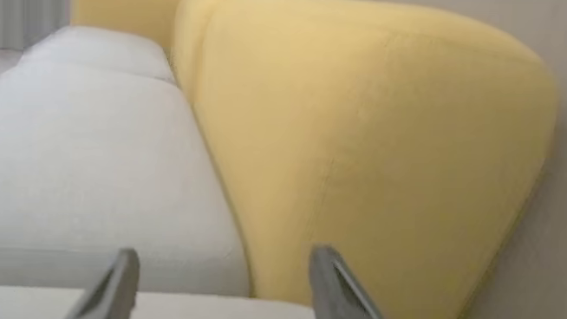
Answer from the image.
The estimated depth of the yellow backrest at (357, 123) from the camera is 49.4 centimeters.
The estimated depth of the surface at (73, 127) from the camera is 78.1 centimeters.
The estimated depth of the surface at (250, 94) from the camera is 80.3 centimeters.
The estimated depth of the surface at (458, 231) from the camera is 56.1 centimeters.
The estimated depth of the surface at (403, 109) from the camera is 49.1 centimeters.
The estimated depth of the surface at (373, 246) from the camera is 54.0 centimeters.
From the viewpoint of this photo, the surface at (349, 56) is 51.9 centimeters away.
